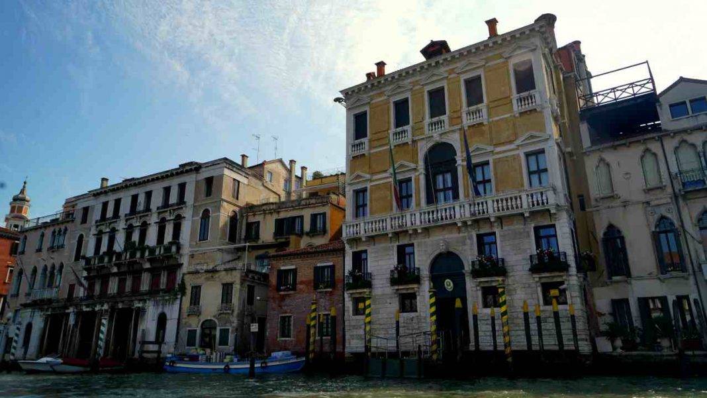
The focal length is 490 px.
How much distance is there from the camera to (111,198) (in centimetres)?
4141

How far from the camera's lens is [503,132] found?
883 inches

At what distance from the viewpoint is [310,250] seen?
26578 mm

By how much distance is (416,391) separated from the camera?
1595 centimetres

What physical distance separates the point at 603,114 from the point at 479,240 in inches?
410

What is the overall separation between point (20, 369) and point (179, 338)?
14425mm

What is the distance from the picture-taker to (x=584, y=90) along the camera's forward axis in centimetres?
2914

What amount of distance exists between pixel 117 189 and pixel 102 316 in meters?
11.8

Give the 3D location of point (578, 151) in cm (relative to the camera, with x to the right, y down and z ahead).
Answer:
(1127, -236, 2448)

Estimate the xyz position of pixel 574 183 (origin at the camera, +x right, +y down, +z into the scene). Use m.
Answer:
(10.67, -0.73, 23.53)

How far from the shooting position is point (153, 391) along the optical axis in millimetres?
18797

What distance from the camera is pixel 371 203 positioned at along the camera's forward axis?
83.0 ft

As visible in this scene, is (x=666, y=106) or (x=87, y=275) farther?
(x=87, y=275)

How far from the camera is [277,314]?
86.8 ft

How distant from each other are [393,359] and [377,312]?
3560 mm

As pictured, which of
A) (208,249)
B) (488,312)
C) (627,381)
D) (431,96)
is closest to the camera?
(627,381)

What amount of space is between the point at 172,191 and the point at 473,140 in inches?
984

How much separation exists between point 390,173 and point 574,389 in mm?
13382

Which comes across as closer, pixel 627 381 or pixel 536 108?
pixel 627 381

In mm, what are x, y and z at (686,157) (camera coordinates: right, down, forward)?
(14848, -1862, 21797)

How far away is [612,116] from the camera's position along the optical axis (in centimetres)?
2566

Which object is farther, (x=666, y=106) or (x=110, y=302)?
(x=110, y=302)

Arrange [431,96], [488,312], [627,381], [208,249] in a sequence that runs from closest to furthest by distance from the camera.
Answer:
[627,381] < [488,312] < [431,96] < [208,249]
